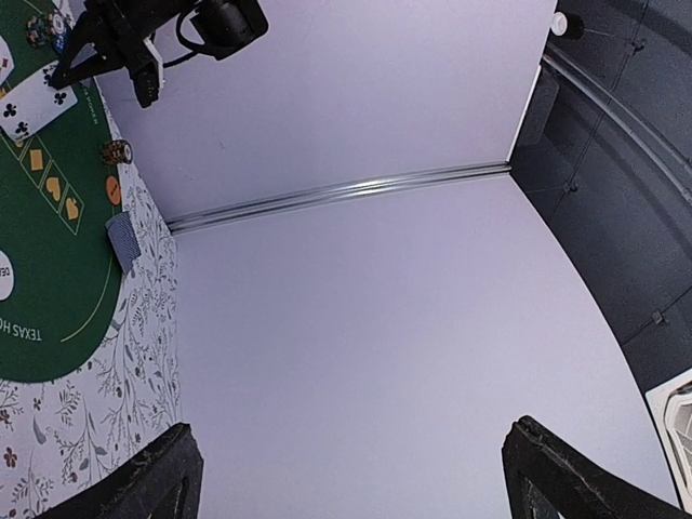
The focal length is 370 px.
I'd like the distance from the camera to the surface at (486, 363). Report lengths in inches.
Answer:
About 26.8 in.
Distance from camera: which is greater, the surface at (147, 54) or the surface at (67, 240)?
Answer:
The surface at (67, 240).
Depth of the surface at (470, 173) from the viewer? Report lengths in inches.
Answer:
About 38.3 in.
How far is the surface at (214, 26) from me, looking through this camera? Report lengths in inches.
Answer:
About 11.7 in.
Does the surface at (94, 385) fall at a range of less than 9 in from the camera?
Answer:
Nope.
